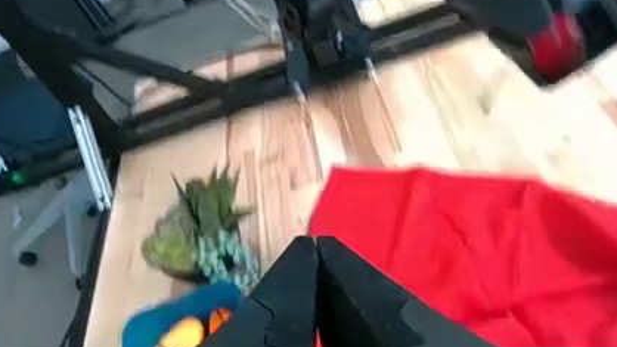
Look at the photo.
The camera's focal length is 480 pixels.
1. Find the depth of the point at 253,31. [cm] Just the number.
246.3
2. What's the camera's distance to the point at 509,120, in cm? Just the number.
56.8
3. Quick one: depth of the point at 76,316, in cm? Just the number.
57.3
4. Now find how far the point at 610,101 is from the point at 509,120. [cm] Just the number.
10.1
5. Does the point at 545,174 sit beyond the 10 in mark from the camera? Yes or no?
yes
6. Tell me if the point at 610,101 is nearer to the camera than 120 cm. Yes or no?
yes
